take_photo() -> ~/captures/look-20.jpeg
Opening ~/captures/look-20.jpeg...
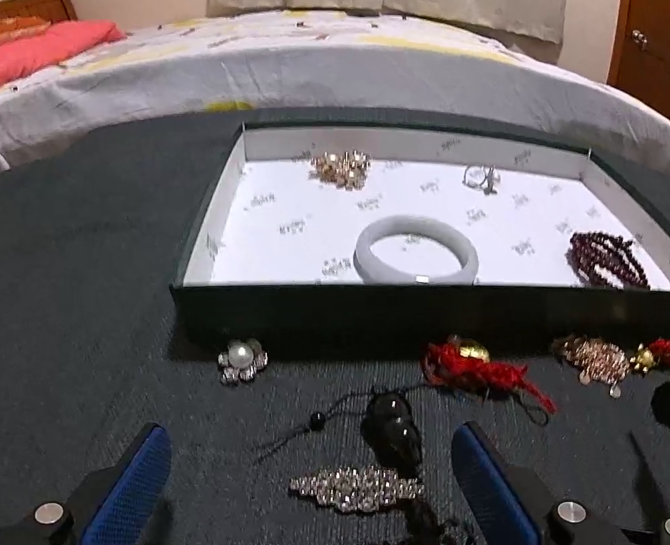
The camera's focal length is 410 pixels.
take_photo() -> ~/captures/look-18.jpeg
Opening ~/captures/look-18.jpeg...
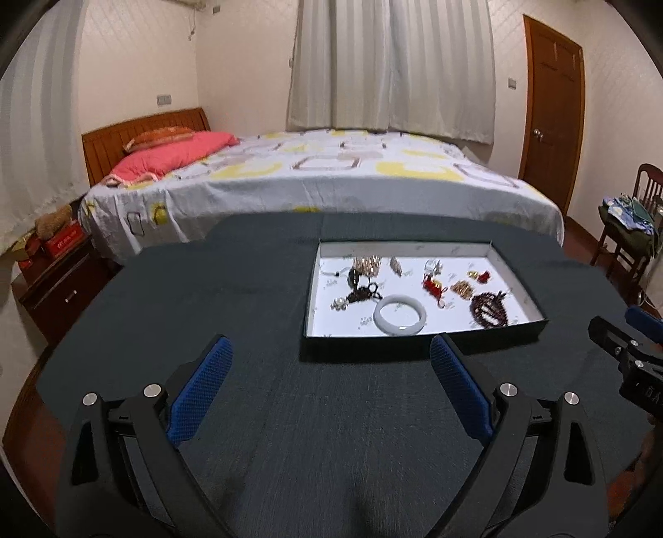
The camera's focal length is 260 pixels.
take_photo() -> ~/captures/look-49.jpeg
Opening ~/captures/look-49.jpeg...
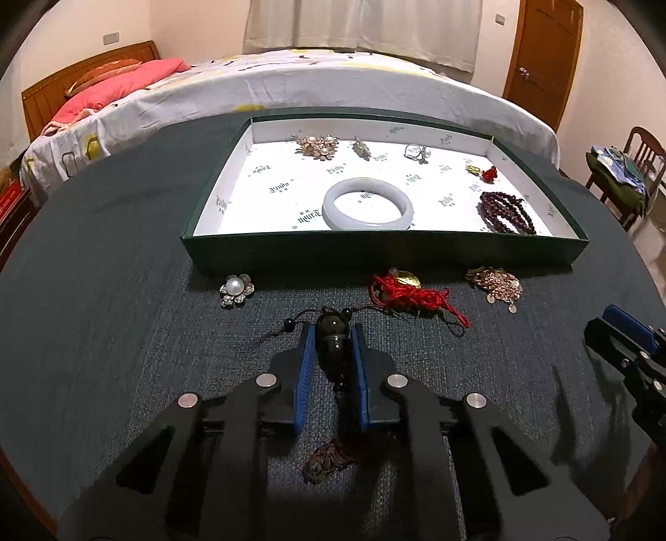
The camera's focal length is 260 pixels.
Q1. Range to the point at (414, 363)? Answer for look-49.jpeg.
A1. 122 mm

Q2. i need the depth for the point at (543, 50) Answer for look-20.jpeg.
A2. 1694 mm

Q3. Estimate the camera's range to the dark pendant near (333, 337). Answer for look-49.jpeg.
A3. 116 mm

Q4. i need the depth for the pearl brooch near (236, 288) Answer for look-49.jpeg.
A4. 138 mm

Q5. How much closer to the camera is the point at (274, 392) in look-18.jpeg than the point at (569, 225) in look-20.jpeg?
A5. 39 mm

